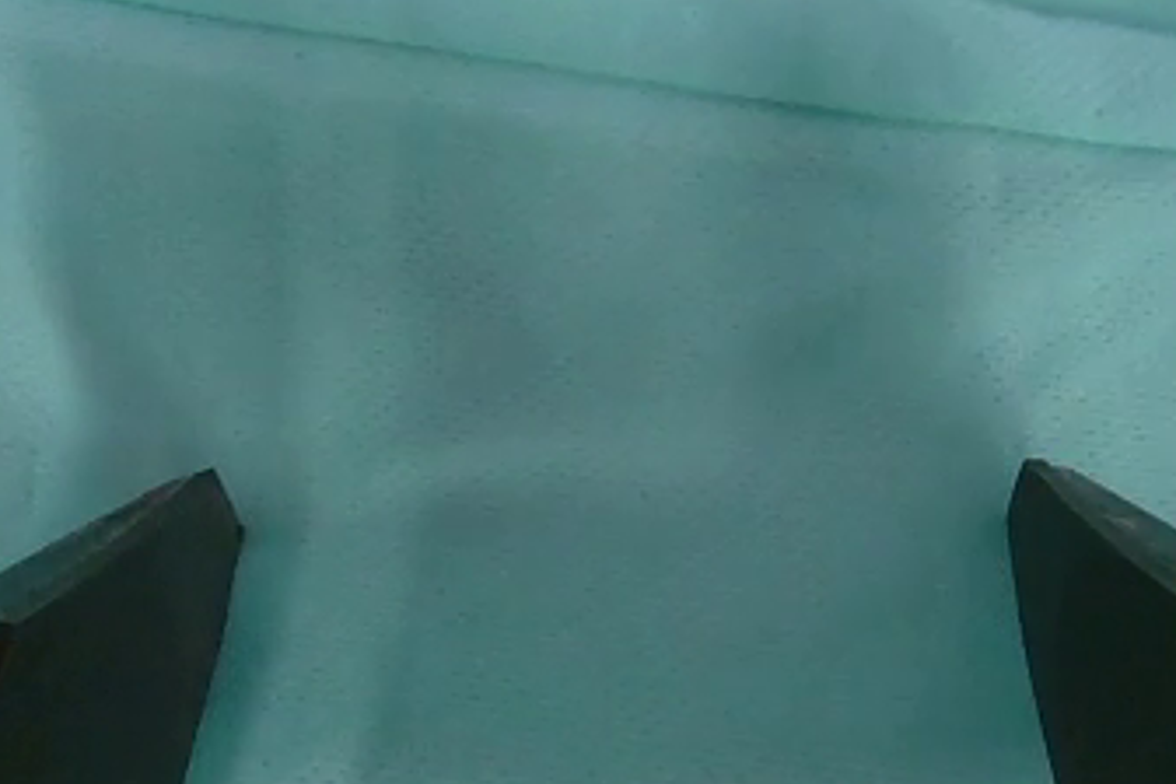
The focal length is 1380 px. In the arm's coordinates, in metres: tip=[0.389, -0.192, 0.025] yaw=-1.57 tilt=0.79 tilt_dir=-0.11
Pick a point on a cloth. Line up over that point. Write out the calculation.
Cloth: at (614, 369)
Spot straight below the gripper: (616, 508)
Offset right in the image ~ -0.001 m
Offset up in the image ~ 0.015 m
Image right, in the arm's axes = (cos(yaw), sin(yaw)) = (cos(-1.57), sin(-1.57)) = (0.001, -1.000)
Image up, in the arm's axes = (-sin(yaw), cos(yaw)) = (1.000, 0.001)
Move = offset right * image right + offset up * image up = -0.001 * (0.001, -1.000) + 0.015 * (1.000, 0.001) = (0.015, 0.001) m
New position = tip + move = (0.389, -0.192) + (0.015, 0.001) = (0.404, -0.191) m
Length of the move = sqrt(0.015**2 + 0.001**2) = 0.015 m
Lined up before the move (within 0.02 m)? 0.015 < 0.02, so yes
